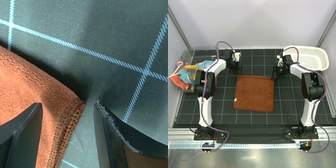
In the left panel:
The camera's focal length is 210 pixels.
- Which is nearer in depth, pixel (160, 66) or pixel (13, 39)?
- Going with pixel (160, 66).
- Camera distance of pixel (150, 111)?
- 143 millimeters, roughly.
- What distance is pixel (122, 142) from the camera at?
- About 81 millimeters from the camera.
- Depth estimate for pixel (100, 98), please.
- Close to 153 millimeters.
- How far do you reckon pixel (116, 86) is from pixel (102, 91)?
- Roughly 12 millimeters in a straight line.
